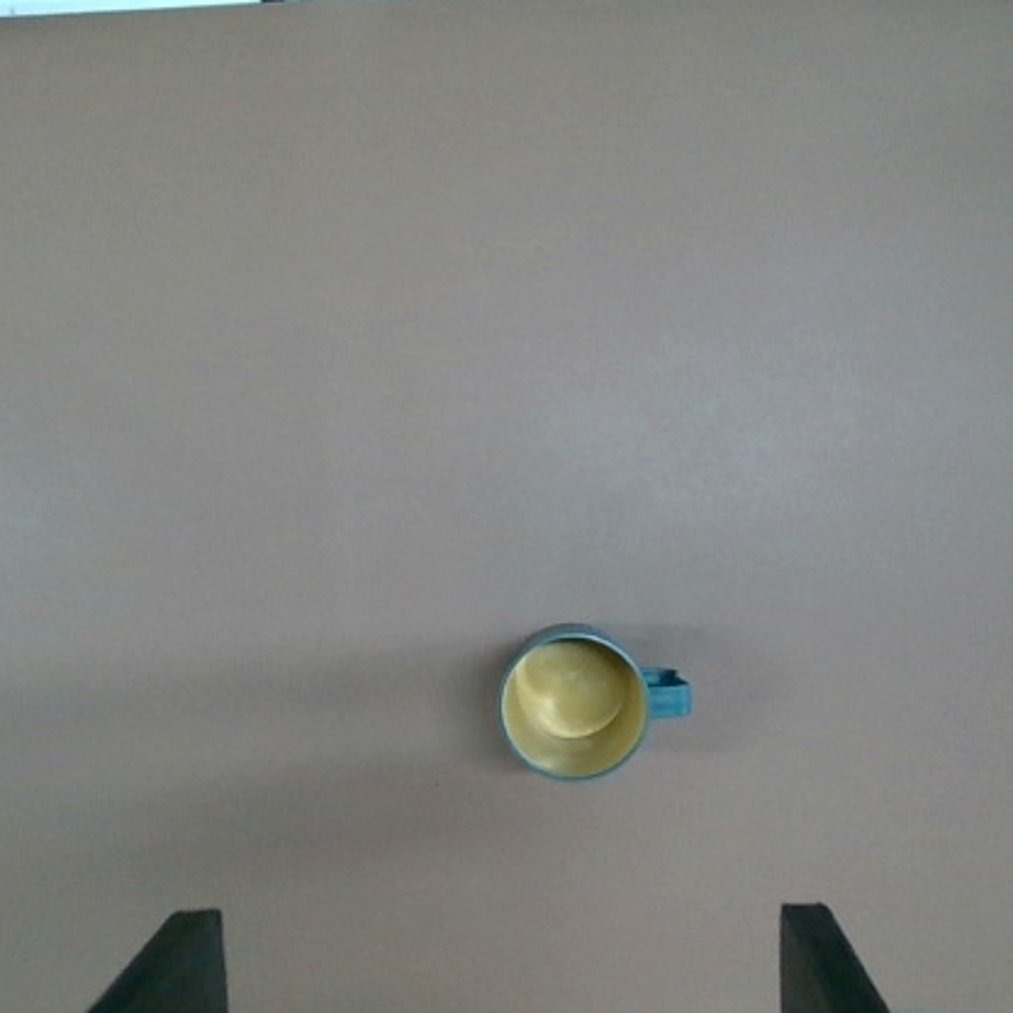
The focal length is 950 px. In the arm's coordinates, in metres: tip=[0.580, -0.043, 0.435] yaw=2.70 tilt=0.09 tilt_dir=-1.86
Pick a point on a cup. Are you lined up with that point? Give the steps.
Cup: pixel (578, 702)
Going straight down, the gripper lands at: (552, 655)
Error right in the image ≈ 0.016 m
Error up in the image ≈ -0.030 m
Image right, in the arm's axes = (cos(yaw), sin(yaw)) = (cos(2.70), sin(2.70)) = (-0.904, 0.427)
Image up, in the arm's axes = (-sin(yaw), cos(yaw)) = (-0.427, -0.904)
Move = error right * image right + error up * image up = 0.016 * (-0.904, 0.427) + (-0.030) * (-0.427, -0.904) = (-0.002, 0.034) m
Goal = tip + move = (0.580, -0.043) + (-0.002, 0.034) = (0.578, -0.009) m
Length of the move = sqrt((-0.002)^2 + 0.034^2) = 0.034 m
Lined up (within 0.02 m)? 0.034 >= 0.02, so no
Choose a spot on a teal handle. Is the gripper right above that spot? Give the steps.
Teal handle: pixel (665, 685)
Going straight down, the gripper lands at: (552, 655)
Error right in the image ≈ 0.068 m
Error up in the image ≈ -0.015 m
Image right, in the arm's axes = (cos(yaw), sin(yaw)) = (cos(2.70), sin(2.70)) = (-0.904, 0.427)
Image up, in the arm's axes = (-sin(yaw), cos(yaw)) = (-0.427, -0.904)
Move = error right * image right + error up * image up = 0.068 * (-0.904, 0.427) + (-0.015) * (-0.427, -0.904) = (-0.055, 0.043) m
Goal = tip + move = (0.580, -0.043) + (-0.055, 0.043) = (0.525, 0.000) m
Length of the move = sqrt((-0.055)^2 + 0.043^2) = 0.070 m
Lined up (within 0.02 m)? 0.070 >= 0.02, so no
